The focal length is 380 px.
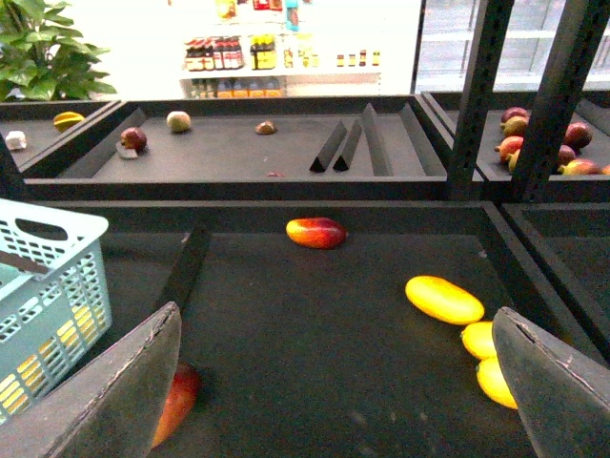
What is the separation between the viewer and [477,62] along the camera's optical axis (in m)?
0.672

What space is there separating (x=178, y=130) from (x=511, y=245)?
1196 millimetres

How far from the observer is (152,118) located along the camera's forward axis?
158.1 centimetres

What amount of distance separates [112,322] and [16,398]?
185mm

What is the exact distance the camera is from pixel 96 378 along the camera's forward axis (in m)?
0.071

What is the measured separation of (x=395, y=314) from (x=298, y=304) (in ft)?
0.548

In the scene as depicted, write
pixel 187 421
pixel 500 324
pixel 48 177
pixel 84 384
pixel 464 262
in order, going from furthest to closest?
1. pixel 48 177
2. pixel 464 262
3. pixel 187 421
4. pixel 500 324
5. pixel 84 384

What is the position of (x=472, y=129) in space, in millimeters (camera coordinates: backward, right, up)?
(-748, 331, 207)

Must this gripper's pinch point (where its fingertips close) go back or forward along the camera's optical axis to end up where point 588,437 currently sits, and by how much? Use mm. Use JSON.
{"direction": "back", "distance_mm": 30}

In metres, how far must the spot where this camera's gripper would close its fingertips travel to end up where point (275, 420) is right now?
0.469

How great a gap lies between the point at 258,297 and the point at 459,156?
499 mm

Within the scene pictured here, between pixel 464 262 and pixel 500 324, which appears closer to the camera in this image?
pixel 500 324

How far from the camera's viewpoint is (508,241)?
0.703 metres

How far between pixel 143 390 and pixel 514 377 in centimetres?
8.5

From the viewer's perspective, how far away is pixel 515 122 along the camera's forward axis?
1224mm

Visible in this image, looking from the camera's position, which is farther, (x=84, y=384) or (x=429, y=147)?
(x=429, y=147)

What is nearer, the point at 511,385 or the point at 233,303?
the point at 511,385

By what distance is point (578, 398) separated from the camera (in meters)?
0.072

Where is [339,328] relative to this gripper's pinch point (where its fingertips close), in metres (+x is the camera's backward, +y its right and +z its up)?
(-0.526, 0.049, -0.134)

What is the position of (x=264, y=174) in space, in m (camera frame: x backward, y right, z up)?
(-1.096, -0.118, 0.172)

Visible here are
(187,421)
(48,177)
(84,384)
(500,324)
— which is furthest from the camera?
(48,177)

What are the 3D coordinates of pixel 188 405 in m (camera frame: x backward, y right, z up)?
(-0.498, -0.155, -0.228)

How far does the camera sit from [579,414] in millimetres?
72

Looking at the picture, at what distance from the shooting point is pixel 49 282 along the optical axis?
1.480 ft

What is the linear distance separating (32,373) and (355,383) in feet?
1.403

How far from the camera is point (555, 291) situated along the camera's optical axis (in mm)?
589

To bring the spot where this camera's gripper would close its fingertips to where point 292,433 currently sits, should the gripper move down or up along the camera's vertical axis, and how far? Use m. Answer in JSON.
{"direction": "down", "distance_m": 0.239}
